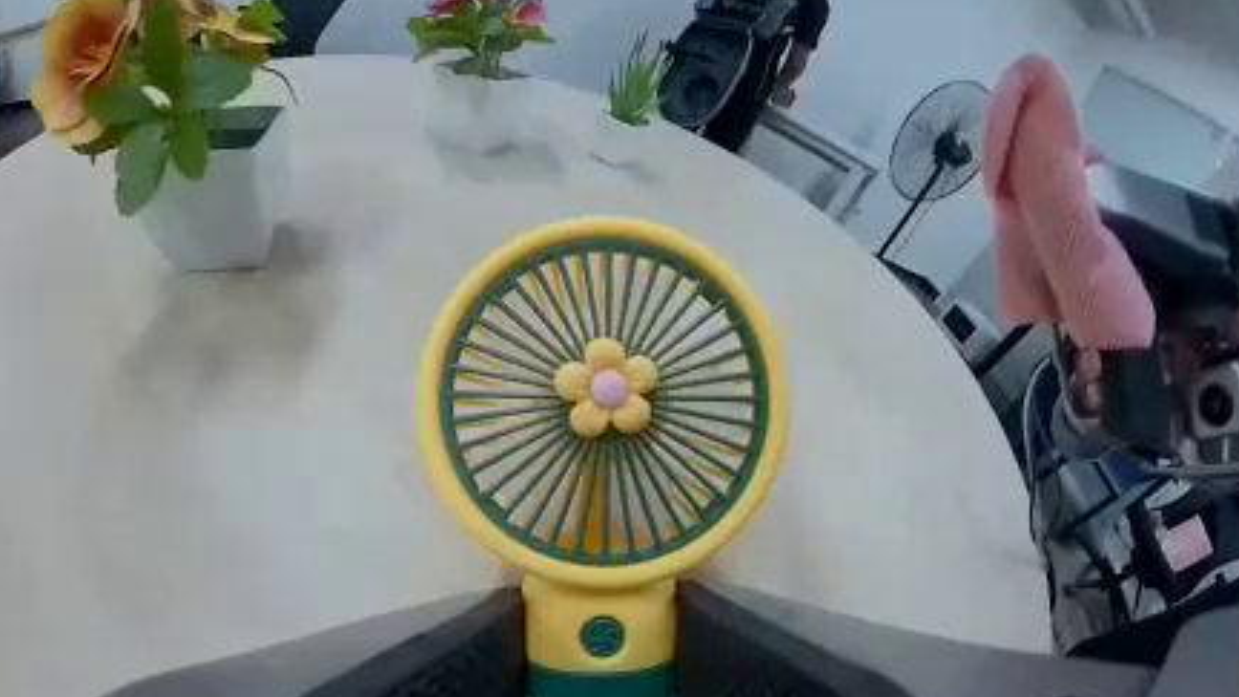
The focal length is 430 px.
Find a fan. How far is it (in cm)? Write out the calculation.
Position in the image: (603, 371)
Edges: (494, 552), (778, 462)
Apparent span = sqrt((778 - 494)^2 + (552 - 462)^2) = 298 px
True span: about 6.5 cm
Depth = focal length * true span / apparent span = 430 * 6.5 / 298 = 9.4 cm
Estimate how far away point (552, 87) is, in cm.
62.2
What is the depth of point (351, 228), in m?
0.239
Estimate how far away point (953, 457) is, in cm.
26.8
